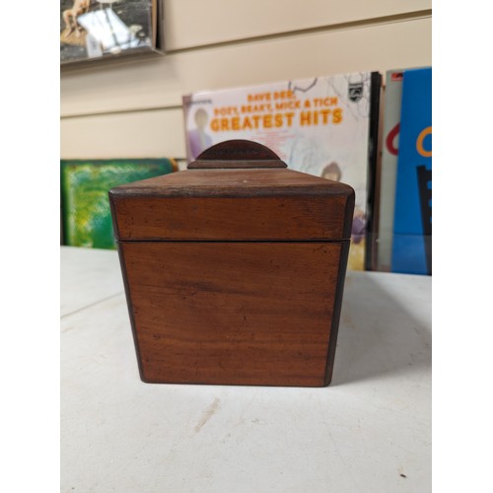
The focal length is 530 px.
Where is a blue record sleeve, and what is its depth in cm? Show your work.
Position in the image: (413, 176)
Opposite edges: (409, 272), (419, 69)
Apparent size = √((419 − 409)² + (272 − 69)²) = 203 px
Actual size ≈ 27.5 cm
Depth = focal length × actual size ÷ apparent size = 530 × 27.5 ÷ 203 = 71.8 cm
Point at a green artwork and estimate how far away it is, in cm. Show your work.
Position in the image: (95, 195)
Opposite edges: (63, 231), (170, 159)
Apparent size = √((170 − 63)² + (231 − 159)²) = 129 px
Actual size ≈ 22.8 cm
Depth = focal length × actual size ÷ apparent size = 530 × 22.8 ÷ 129 = 93.7 cm
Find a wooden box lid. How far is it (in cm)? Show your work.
Position in the image: (234, 201)
Opposite edges: (111, 203), (352, 199)
Apparent size = √((352 − 111)² + (203 − 199)²) = 241 px
Actual size ≈ 18.7 cm
Depth = focal length × actual size ÷ apparent size = 530 × 18.7 ÷ 241 = 41.1 cm
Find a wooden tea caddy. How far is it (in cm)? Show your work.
Position in the image: (234, 270)
Opposite edges: (204, 152), (263, 385)
Apparent size = √((263 − 204)² + (385 − 152)²) = 240 px
Actual size ≈ 19.4 cm
Depth = focal length × actual size ÷ apparent size = 530 × 19.4 ÷ 240 = 42.8 cm
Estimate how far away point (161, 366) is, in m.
0.451
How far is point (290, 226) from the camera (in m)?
0.408
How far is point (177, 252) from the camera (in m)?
0.423
